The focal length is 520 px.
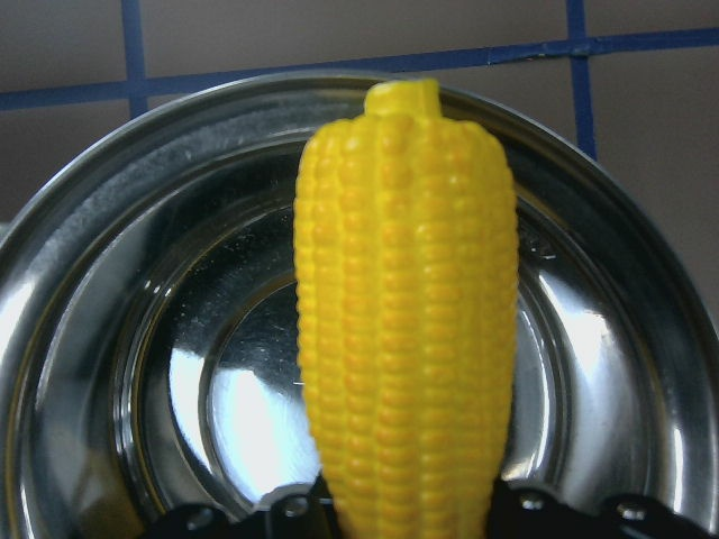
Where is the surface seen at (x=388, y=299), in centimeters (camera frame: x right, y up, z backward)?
(0.6, -0.6, -11.2)

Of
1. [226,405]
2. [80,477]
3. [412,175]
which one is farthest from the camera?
[226,405]

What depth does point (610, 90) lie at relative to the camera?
0.930ft

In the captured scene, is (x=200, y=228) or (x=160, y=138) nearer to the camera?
(x=160, y=138)

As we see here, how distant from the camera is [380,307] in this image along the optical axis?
0.371 ft

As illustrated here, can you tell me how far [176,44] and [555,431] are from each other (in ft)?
0.89

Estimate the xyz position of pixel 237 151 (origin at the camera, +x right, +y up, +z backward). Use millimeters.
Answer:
(-41, 40, -172)

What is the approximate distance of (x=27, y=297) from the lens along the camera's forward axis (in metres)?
0.16

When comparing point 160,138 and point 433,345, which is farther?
point 160,138

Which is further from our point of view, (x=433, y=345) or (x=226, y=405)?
(x=226, y=405)

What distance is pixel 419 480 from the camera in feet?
0.38

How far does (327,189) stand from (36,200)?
3.70 inches

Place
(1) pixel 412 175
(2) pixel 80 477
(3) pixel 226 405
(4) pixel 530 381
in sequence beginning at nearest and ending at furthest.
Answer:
(1) pixel 412 175 < (2) pixel 80 477 < (4) pixel 530 381 < (3) pixel 226 405

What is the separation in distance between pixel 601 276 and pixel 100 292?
17.7cm

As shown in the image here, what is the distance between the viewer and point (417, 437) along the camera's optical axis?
0.379 ft

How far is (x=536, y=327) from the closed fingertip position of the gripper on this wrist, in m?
0.09

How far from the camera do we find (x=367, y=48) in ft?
0.93

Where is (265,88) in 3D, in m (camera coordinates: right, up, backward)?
(-0.029, 0.055, -0.156)

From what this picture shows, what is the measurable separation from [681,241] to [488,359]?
0.730ft

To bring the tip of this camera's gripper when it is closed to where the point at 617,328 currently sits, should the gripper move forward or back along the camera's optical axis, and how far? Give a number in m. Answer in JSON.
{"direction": "forward", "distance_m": 0.026}

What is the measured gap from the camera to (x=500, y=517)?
11.8 centimetres

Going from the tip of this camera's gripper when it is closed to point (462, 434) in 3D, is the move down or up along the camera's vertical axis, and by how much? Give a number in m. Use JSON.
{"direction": "up", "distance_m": 0.021}

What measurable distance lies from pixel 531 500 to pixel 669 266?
3.54 inches

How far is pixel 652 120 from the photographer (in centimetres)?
28.4

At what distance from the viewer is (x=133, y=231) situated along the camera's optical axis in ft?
0.59

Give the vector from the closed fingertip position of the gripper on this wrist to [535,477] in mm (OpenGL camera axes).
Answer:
(62, -31, -63)

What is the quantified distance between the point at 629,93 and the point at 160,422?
11.47 inches
